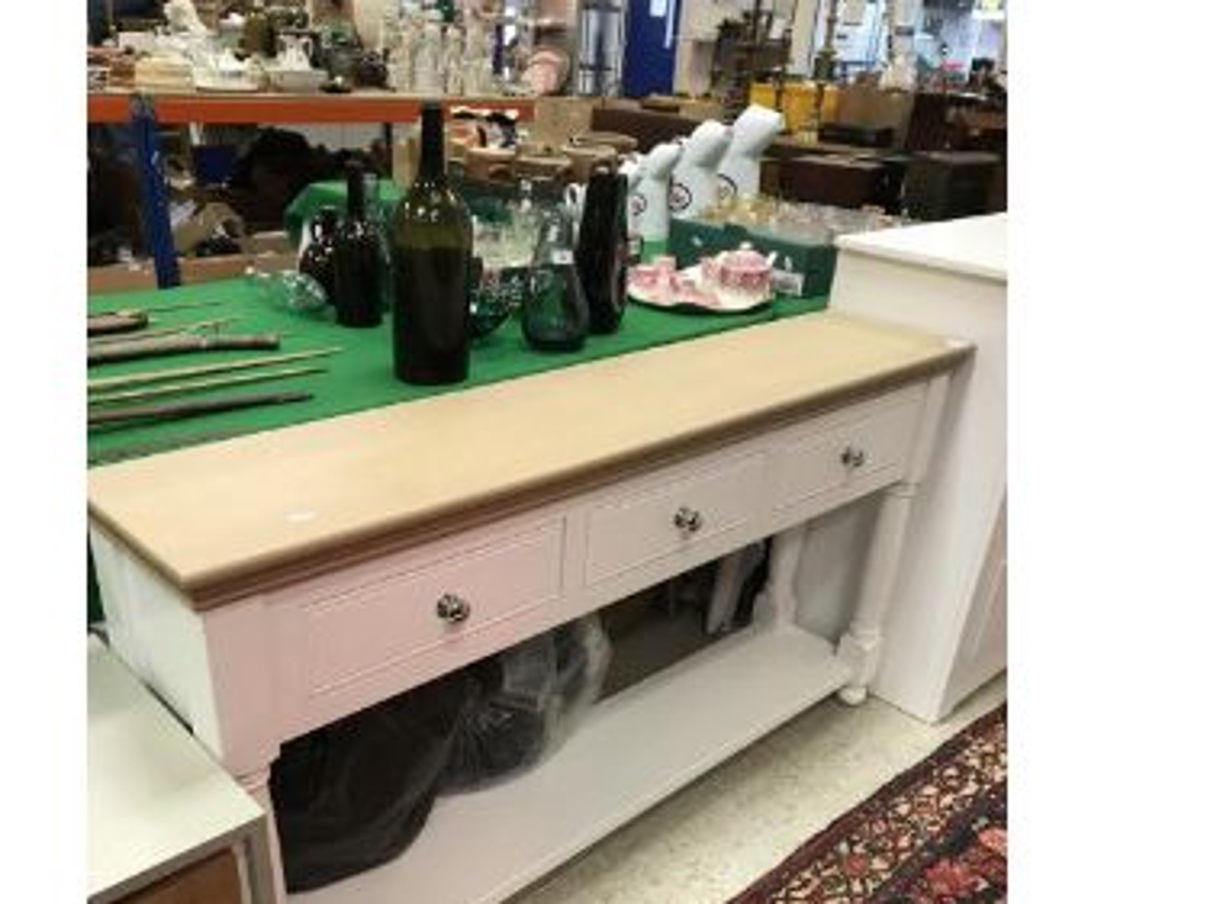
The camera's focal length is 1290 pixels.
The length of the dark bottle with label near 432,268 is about 0.3 metres.
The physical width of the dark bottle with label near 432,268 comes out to 0.1 metres.
